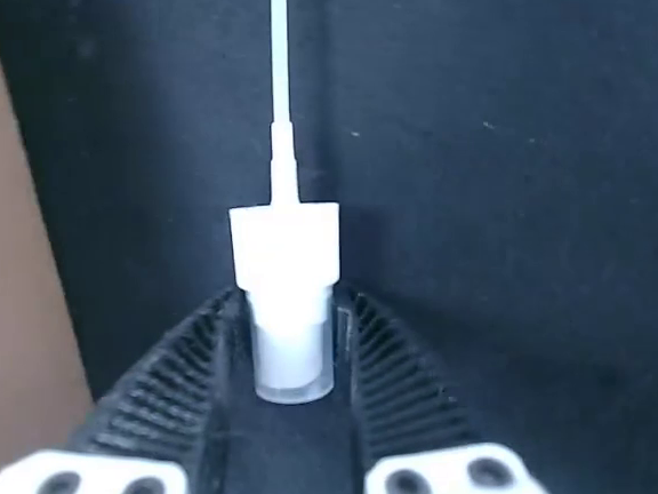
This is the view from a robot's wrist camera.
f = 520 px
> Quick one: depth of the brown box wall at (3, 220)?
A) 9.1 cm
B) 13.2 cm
B) 13.2 cm
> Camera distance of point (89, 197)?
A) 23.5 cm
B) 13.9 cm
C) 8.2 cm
B) 13.9 cm
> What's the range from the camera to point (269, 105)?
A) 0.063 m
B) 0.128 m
B) 0.128 m
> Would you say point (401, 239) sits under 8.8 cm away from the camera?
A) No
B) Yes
A) No
